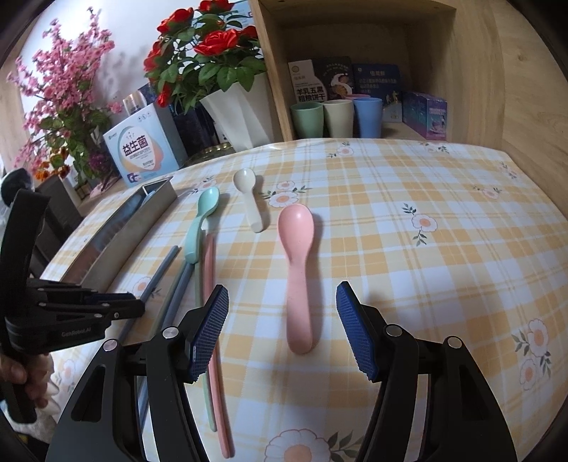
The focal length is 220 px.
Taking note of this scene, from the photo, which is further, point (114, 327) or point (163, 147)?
point (163, 147)

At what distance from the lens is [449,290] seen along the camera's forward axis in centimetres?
13.5

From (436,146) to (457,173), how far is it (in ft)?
0.412

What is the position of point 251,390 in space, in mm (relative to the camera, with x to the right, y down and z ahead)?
(-20, 103, 120)

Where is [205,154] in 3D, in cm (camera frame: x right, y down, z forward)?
(-25.4, -27.8, 67.8)

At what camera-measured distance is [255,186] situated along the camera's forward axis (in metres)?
0.335

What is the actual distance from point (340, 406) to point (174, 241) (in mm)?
267

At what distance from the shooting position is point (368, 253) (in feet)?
0.618

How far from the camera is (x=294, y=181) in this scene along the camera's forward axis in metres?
0.323

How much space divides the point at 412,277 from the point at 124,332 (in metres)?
0.277

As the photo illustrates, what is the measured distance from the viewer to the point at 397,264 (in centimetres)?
17.0

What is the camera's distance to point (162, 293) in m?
0.204

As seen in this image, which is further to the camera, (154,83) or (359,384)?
(154,83)

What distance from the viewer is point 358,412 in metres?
0.094

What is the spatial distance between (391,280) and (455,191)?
0.194 m

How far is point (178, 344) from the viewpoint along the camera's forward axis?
0.223 ft

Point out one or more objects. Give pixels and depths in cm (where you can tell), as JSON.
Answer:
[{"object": "wooden wall", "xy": [525, 89]}, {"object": "pink spoon", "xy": [296, 231], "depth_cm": 21.5}]
